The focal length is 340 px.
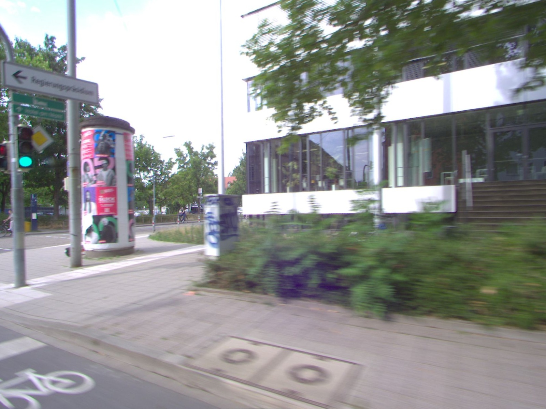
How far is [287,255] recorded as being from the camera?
467 cm

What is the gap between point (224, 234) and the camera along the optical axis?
661 cm

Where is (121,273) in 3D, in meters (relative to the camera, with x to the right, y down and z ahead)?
(-3.48, 1.52, 7.50)

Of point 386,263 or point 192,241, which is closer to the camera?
point 386,263

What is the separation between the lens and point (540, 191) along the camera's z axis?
1001 centimetres

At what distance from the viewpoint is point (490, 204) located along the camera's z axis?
10.0 metres

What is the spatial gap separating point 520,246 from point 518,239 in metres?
0.33

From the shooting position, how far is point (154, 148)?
131 ft

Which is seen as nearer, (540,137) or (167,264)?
(167,264)

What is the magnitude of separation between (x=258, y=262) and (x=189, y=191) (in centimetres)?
4316

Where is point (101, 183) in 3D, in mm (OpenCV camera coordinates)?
(-5125, -617, 9790)

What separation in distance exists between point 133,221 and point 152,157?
104 ft

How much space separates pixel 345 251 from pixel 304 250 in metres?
0.60

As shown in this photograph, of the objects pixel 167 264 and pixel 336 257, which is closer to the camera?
pixel 336 257

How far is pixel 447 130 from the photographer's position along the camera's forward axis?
2113cm

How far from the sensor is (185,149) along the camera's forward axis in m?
46.2

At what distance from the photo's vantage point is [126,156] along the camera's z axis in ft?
33.5

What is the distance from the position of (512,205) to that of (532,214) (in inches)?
30.7

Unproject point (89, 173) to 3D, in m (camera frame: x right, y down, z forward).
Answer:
(-5.51, -0.90, 9.81)

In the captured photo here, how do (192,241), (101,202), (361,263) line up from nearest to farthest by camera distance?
1. (361,263)
2. (101,202)
3. (192,241)

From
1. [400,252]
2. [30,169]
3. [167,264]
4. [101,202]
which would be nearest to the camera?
[400,252]

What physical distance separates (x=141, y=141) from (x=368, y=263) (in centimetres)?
4003

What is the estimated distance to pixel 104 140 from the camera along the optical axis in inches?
390
